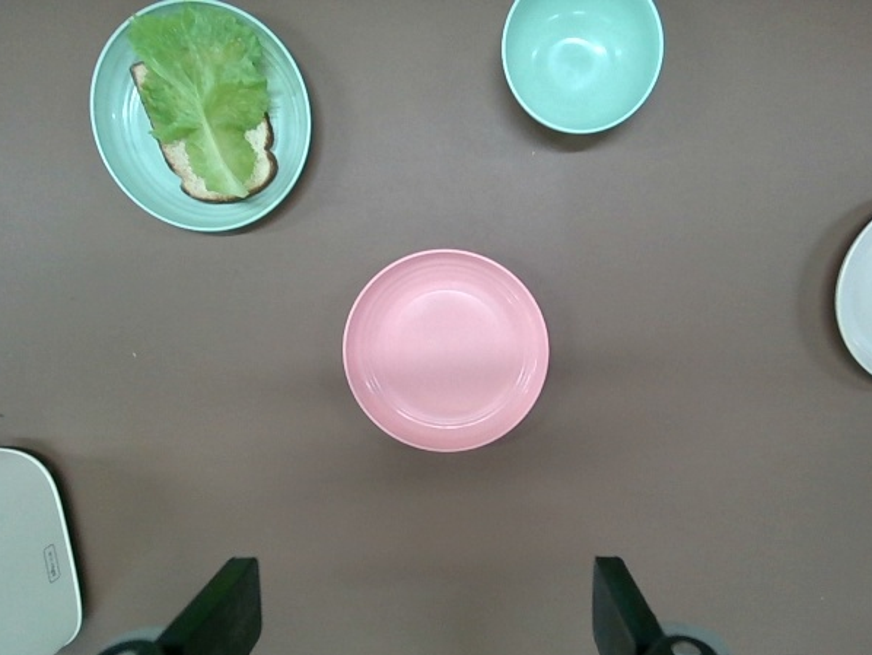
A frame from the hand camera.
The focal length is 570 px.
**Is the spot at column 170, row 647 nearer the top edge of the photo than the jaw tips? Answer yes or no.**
No.

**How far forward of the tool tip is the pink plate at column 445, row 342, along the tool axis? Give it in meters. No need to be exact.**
Estimated 0.41 m.

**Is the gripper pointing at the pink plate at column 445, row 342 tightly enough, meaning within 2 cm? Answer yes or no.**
No.

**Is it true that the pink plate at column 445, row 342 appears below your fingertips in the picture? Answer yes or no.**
No.

